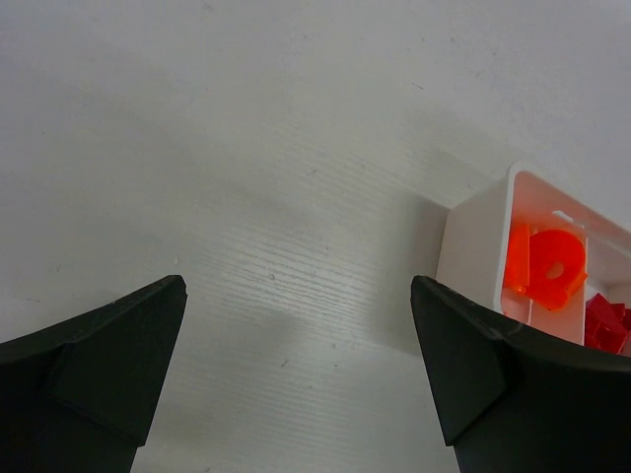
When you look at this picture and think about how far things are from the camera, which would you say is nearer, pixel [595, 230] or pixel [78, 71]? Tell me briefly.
Pixel [78, 71], it seems.
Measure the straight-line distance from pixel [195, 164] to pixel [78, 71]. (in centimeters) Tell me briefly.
Around 7.0 centimetres.
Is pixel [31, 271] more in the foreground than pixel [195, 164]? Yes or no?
Yes.
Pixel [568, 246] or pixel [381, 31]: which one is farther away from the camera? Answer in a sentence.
Pixel [381, 31] is farther.
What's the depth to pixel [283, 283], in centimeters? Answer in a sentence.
The camera is 20.6 centimetres from pixel [283, 283].
